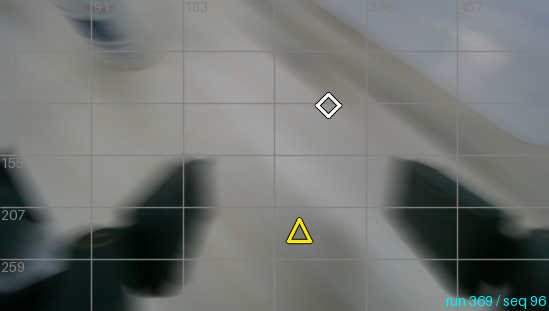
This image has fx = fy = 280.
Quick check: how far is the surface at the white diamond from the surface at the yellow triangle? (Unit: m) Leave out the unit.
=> 0.074
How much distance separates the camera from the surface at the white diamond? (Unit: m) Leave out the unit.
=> 0.166
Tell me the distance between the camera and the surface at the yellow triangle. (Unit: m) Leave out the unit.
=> 0.138
